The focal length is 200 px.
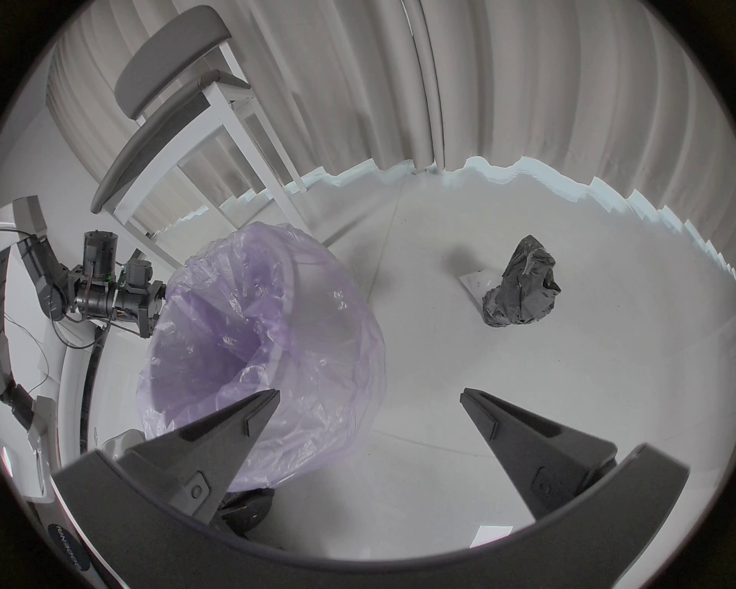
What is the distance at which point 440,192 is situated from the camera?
1.613 feet

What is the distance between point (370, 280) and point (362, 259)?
0.061 m

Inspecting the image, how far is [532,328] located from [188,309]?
518 mm

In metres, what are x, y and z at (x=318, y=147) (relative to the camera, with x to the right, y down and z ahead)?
(-0.162, -0.502, 0.567)

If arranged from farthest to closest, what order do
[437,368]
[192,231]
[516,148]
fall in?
[192,231], [516,148], [437,368]

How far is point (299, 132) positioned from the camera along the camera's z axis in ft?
1.955

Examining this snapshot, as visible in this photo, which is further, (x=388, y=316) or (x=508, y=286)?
(x=388, y=316)

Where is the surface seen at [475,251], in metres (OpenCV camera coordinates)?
(0.228, -0.092, 0.376)

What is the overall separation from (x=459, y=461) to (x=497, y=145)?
0.714 metres

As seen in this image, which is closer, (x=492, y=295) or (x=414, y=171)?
(x=492, y=295)

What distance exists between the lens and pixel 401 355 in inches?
12.73

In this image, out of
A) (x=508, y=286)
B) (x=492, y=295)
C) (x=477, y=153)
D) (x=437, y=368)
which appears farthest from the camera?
(x=477, y=153)

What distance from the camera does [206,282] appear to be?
0.692 ft

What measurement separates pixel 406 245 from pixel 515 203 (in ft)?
1.051

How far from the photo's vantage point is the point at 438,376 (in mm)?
289

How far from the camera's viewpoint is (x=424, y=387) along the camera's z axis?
0.943ft

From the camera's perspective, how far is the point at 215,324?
0.749ft

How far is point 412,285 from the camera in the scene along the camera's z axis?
1.248 feet

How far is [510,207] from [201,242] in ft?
4.209

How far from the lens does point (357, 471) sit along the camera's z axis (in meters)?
0.246

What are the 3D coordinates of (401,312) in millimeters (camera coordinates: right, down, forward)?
(64, 31, 360)

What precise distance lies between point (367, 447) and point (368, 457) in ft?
0.053
